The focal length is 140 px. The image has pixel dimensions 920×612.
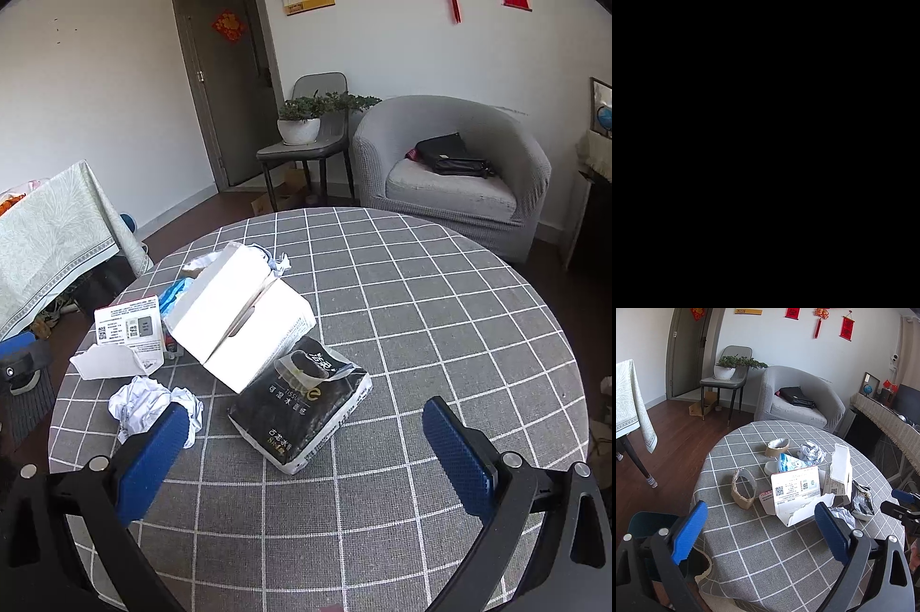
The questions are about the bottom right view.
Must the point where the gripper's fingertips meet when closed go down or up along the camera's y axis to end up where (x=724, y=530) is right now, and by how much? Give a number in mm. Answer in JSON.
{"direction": "down", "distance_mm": 47}

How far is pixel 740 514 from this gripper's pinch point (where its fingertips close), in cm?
6.3

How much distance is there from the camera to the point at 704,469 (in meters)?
0.216

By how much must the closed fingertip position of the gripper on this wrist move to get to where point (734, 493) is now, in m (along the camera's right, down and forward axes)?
(-0.036, 0.006, 0.049)

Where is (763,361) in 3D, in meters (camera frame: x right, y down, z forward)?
(-0.030, -1.113, 1.339)

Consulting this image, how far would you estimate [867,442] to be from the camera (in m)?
1.409

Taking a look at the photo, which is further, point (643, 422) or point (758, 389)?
point (758, 389)

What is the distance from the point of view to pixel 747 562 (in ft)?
0.420

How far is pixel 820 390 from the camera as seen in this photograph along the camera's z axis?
4.024 feet

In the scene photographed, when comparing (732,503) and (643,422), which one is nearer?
(732,503)

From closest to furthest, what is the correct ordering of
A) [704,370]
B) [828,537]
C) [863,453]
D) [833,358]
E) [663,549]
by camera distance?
[663,549]
[828,537]
[833,358]
[863,453]
[704,370]

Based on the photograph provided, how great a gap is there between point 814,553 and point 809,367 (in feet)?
5.539

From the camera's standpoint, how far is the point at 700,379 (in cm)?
229.7

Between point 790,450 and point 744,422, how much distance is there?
1.276 metres

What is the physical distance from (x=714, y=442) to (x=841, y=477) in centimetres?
110.5

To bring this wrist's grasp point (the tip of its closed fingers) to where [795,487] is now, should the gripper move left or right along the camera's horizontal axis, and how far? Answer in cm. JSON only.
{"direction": "right", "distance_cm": 4.2}

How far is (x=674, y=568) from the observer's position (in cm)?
4.0

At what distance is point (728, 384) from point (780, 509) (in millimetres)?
1278

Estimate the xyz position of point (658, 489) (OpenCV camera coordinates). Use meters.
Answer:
(-0.653, 0.178, 0.670)

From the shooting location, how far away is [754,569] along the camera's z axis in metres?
0.123

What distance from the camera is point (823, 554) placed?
0.149m

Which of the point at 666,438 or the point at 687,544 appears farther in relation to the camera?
the point at 666,438

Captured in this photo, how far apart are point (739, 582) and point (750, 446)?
24.4 centimetres

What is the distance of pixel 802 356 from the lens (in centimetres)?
124.8

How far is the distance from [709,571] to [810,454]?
11.60 inches

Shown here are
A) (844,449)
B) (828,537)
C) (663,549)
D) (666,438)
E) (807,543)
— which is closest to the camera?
(663,549)

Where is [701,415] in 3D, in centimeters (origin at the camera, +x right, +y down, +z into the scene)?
(-74.2, -50.2, 143.5)
